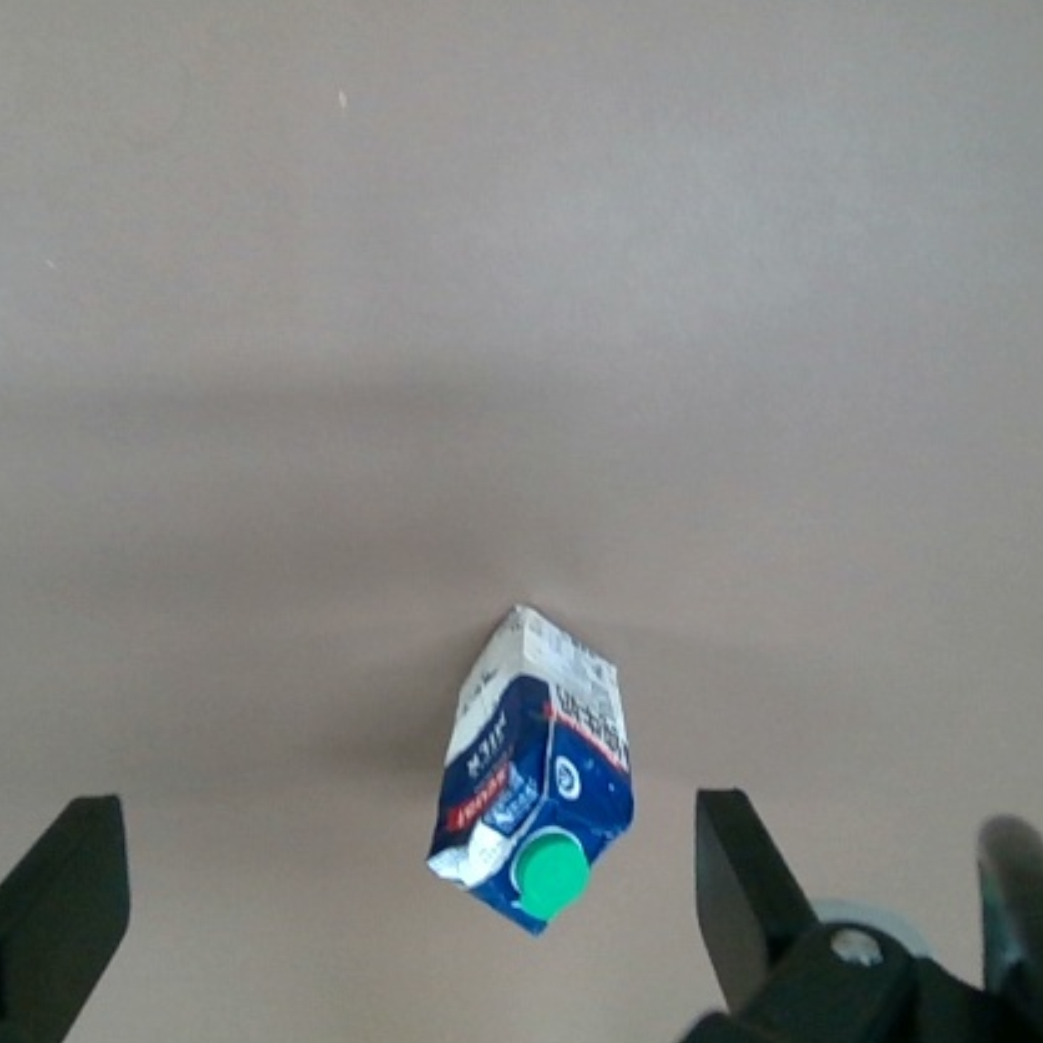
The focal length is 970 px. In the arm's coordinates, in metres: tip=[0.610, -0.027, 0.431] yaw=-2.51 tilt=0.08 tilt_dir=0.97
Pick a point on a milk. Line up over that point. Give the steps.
Milk: at (542, 784)
Where the gripper would land: (504, 452)
Gap right in the image ~ 0.024 m
Gap up in the image ~ -0.119 m
Image right, in the arm's axes = (cos(yaw), sin(yaw)) = (cos(-2.51), sin(-2.51)) = (-0.807, -0.590)
Image up, in the arm's axes = (-sin(yaw), cos(yaw)) = (0.590, -0.807)
Move = gap right * image right + gap up * image up = 0.024 * (-0.807, -0.590) + (-0.119) * (0.590, -0.807) = (-0.090, 0.082) m
Target = tip + move = (0.610, -0.027) + (-0.090, 0.082) = (0.520, 0.055) m
Length of the move = sqrt((-0.090)**2 + 0.082**2) = 0.122 m
Lined up before the move (within 0.02 m)? 0.122 >= 0.02, so no
